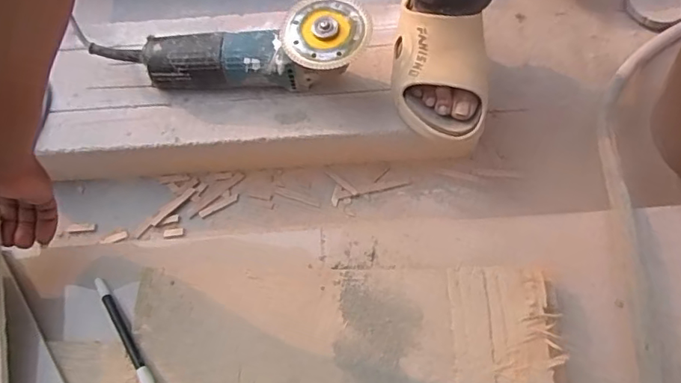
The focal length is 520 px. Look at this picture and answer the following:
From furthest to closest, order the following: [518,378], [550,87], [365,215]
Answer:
[550,87]
[365,215]
[518,378]

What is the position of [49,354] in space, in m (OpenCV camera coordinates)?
(-0.267, 0.149, 0.473)

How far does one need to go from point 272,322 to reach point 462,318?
0.180 metres

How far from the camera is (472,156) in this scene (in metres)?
0.688

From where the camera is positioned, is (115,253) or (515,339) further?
(115,253)

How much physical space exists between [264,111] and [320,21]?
124mm

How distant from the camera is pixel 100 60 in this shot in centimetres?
65.8

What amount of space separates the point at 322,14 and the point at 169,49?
18.2cm

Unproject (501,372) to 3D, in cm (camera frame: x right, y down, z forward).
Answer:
(14.3, 16.1, 45.8)

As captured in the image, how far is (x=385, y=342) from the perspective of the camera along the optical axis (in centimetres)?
48.4

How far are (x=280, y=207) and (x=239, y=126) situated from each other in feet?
0.370

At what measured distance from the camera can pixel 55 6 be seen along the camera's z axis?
32.5cm

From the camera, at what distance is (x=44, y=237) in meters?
0.496

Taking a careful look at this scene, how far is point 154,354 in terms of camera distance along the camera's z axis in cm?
48.2

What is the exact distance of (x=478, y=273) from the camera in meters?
0.501

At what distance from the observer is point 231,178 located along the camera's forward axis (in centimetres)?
67.8

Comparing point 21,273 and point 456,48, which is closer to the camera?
point 21,273

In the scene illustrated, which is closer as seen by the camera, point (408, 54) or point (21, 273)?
point (21, 273)

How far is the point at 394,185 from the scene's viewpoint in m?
0.671

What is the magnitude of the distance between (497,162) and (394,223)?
161 mm

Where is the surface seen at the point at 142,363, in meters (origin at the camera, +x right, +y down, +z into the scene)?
(-0.182, 0.159, 0.474)

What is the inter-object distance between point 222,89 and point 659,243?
0.519 meters

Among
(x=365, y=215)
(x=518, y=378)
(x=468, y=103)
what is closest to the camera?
(x=518, y=378)
